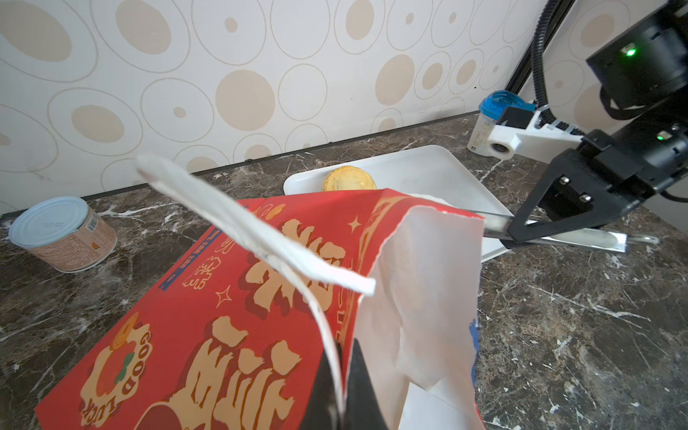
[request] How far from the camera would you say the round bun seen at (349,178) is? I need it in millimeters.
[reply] around 403 millimeters
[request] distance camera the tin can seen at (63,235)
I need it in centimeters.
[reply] around 29.1 centimeters
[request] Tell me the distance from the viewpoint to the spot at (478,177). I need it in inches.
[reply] around 20.6 inches
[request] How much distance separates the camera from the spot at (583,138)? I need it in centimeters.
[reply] around 21.2 centimeters
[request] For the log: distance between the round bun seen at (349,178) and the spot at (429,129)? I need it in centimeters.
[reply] around 34.1 centimeters
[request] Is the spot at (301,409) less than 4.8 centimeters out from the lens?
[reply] nope
